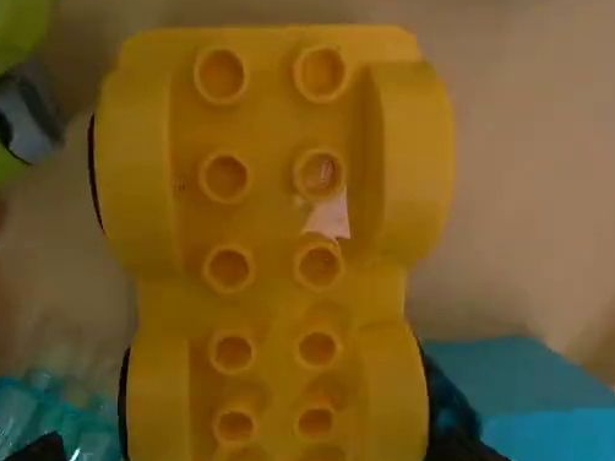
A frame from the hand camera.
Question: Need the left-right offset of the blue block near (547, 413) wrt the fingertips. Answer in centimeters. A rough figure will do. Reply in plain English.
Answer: Centering the tool tip on the blue block near (547, 413) calls for a sideways translation of 5 cm to the right.

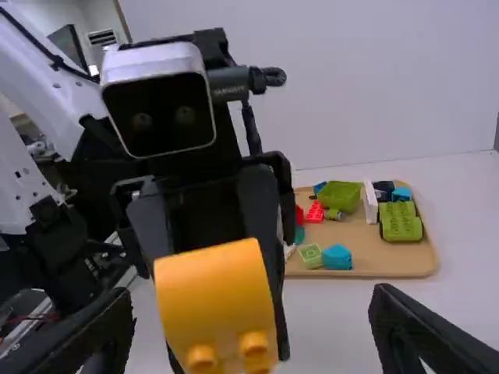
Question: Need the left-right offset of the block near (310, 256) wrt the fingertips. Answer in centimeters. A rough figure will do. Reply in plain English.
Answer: Centering the tool tip on the block near (310, 256) calls for a sideways translation of 9 cm to the right.

